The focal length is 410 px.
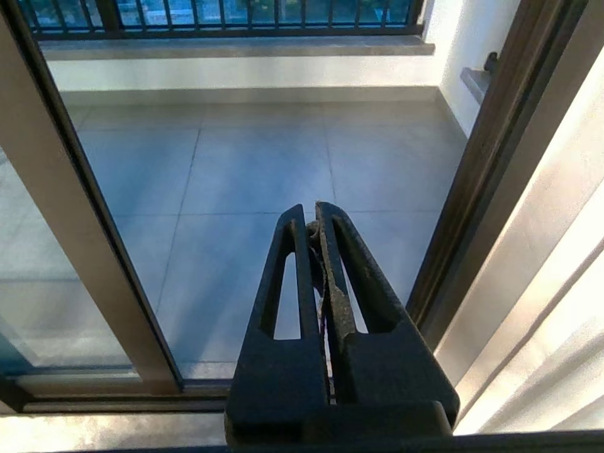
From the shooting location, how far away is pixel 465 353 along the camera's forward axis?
77.9 centimetres

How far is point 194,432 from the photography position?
1.055m

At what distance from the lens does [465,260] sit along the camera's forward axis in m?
0.678

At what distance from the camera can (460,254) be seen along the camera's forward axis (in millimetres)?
678

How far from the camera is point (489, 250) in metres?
0.650

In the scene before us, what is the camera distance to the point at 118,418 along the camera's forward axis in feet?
3.537

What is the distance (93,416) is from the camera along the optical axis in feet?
3.550

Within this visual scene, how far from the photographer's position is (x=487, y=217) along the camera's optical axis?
60.5 cm

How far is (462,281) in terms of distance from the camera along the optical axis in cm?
72.2

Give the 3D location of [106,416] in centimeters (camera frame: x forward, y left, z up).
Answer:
(108.2, 53.8, -52.2)
